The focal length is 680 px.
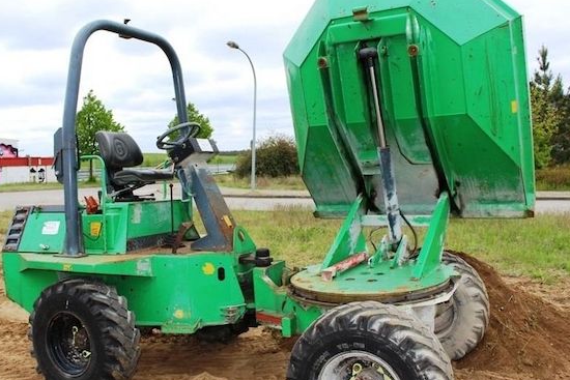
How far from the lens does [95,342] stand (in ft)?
15.9

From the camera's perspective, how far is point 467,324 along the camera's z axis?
5.61m

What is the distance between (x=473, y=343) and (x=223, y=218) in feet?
7.48

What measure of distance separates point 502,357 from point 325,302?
1962 mm

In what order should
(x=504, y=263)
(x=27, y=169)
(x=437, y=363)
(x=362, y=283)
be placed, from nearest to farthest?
(x=437, y=363) → (x=362, y=283) → (x=504, y=263) → (x=27, y=169)

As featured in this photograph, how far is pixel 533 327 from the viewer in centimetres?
618

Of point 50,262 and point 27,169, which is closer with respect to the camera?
point 50,262

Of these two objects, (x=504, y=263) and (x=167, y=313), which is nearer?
(x=167, y=313)

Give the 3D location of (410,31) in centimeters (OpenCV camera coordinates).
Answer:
(80, -101, 433)

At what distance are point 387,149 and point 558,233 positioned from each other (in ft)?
27.5

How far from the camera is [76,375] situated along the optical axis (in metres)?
5.03

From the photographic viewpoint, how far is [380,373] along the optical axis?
12.8 ft

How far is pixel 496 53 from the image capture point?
443cm

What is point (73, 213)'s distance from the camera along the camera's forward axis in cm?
529

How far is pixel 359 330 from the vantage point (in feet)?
12.6

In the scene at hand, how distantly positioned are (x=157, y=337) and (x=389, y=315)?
11.5 ft

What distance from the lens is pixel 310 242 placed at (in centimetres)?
1223

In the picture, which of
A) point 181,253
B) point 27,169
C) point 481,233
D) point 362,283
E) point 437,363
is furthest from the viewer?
point 27,169

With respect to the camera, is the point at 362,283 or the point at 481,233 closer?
the point at 362,283

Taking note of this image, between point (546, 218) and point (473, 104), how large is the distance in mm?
10840

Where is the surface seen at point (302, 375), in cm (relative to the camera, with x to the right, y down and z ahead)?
(10, 108, 399)

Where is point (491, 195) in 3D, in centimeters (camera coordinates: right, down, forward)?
(151, 4, 498)

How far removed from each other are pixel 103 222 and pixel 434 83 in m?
2.75
